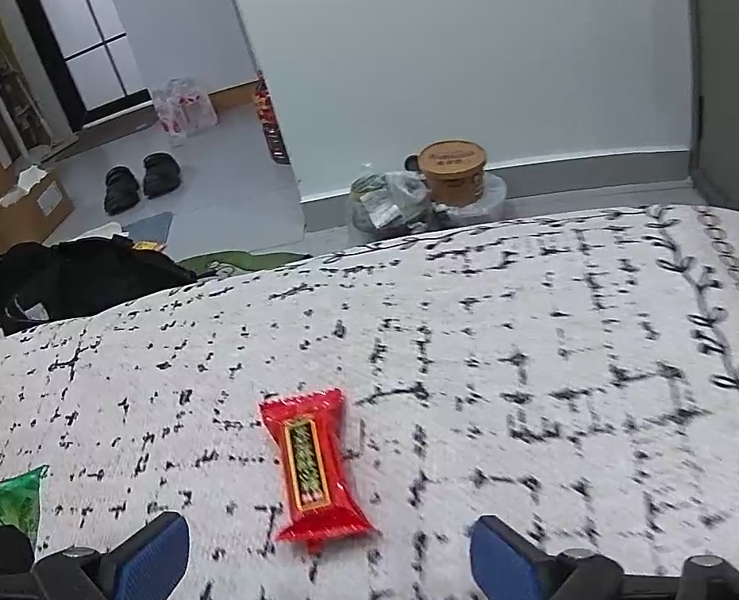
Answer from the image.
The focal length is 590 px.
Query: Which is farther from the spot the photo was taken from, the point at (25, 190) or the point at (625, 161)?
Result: The point at (25, 190).
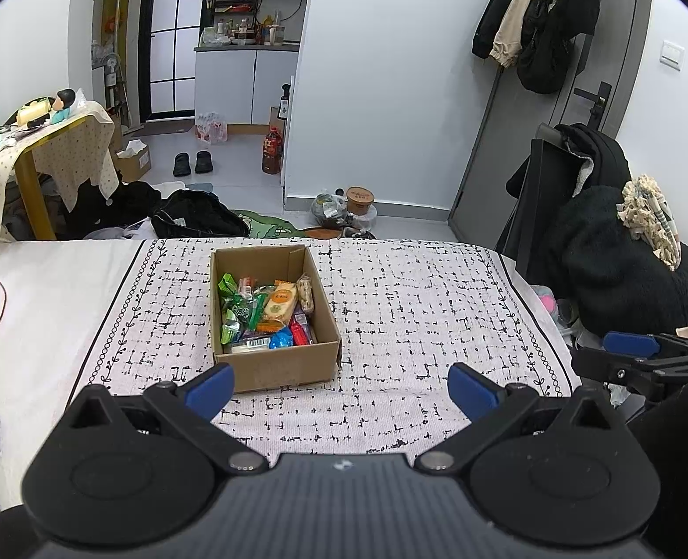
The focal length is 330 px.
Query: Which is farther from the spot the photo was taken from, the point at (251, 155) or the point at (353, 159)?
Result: The point at (251, 155).
